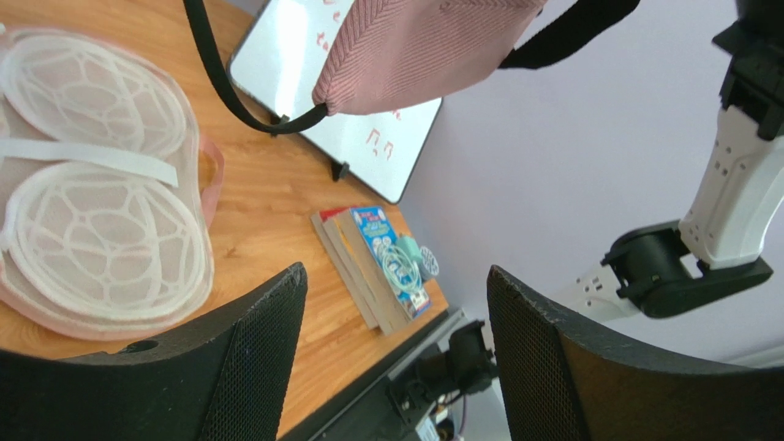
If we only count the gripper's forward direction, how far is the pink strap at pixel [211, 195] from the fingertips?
25.0 centimeters.
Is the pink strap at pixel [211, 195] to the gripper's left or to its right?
Left.
